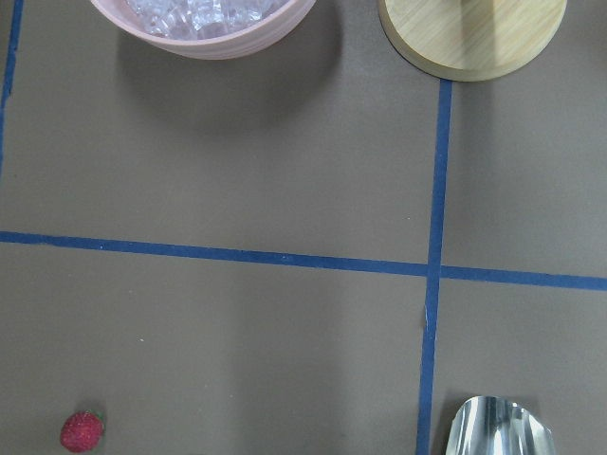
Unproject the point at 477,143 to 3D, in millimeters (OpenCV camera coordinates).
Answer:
(140, -67, 355)

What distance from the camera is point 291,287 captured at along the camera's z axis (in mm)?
367

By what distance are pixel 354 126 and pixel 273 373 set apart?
21.8 cm

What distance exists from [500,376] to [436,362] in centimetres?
4.9

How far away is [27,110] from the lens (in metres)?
0.41

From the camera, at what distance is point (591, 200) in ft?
1.12

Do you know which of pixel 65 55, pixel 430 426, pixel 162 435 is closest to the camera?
pixel 430 426

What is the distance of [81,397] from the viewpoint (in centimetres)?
38.4

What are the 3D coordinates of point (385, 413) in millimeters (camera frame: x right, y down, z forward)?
(65, 151, 352)

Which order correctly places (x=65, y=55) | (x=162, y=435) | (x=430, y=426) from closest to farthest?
1. (x=430, y=426)
2. (x=162, y=435)
3. (x=65, y=55)

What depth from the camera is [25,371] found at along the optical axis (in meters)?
0.39

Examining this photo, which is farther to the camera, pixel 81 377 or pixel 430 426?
pixel 81 377

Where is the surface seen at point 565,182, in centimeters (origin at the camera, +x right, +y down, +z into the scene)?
(20.6, -3.4, 34.5)

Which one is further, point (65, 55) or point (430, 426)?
point (65, 55)

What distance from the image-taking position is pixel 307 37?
14.89 inches

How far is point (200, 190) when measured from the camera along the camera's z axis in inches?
15.04

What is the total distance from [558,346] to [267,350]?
0.23m

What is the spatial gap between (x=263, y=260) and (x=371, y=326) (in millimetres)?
105

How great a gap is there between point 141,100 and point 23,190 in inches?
5.44

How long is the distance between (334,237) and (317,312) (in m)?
0.06

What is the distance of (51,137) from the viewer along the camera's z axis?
0.40 m

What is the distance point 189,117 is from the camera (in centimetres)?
38.7
